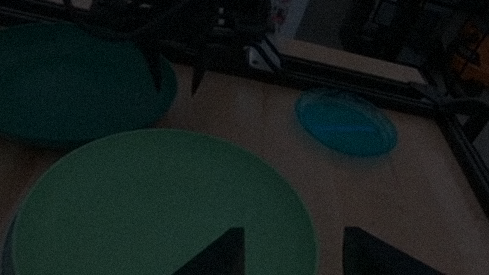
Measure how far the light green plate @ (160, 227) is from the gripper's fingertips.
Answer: 27.9 cm
